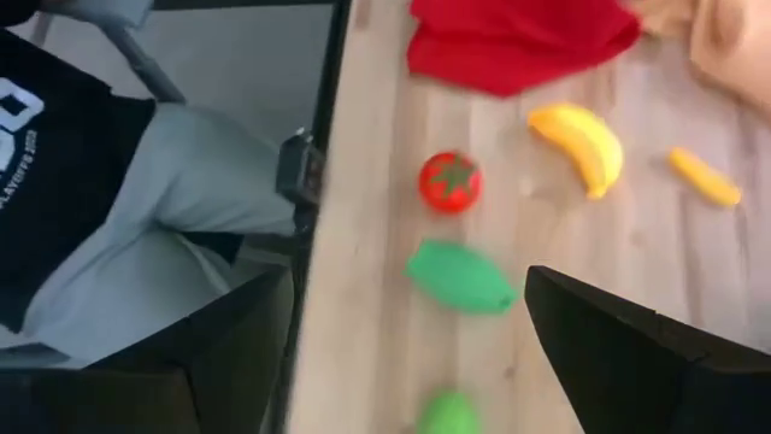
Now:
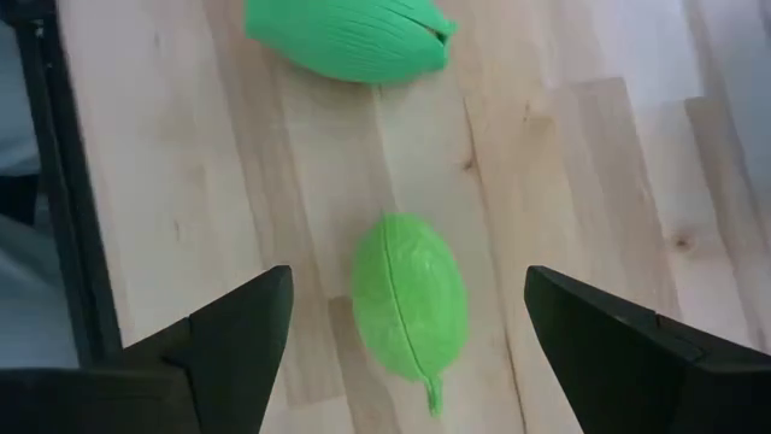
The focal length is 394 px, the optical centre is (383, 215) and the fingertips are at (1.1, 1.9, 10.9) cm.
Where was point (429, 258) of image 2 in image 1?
[463, 430]
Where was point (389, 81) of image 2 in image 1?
[471, 311]
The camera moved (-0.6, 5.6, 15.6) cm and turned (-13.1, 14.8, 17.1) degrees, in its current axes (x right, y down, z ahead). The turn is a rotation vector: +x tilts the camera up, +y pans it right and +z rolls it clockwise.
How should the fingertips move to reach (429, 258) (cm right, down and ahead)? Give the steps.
In image 1: (463, 430)
Lens distortion: small
Without the rotation = (463, 430) rotated by (13.1, -14.8, -17.1) degrees = (399, 306)
Disparity in y = 306 − 258 = 48 px
Pixels from centre = 306 − 215 = 91 px
Depth = (focal length × move down − pixels from centre × move ahead) / disparity = (394 × 5.6 − 91 × 15.6) / 48 = (2206.4 − 1419.6) / 48 = 786.8 / 48 = 16.4 cm
Right of the camera = (x − centre x) × depth / focal length = (429 − 383) × 16.4 / 394 = 1.9 cm
Down from the camera = (y − centre y) × depth / focal length = (258 − 215) × 16.4 / 394 = 1.8 cm
Offset = (right, down, depth) − fingertips = (1.9, 1.8, 16.4) − (1.1, 1.9, 10.9) = (0.8, -0.1, 5.5) cm
Would the fingertips close on that exact spot? no
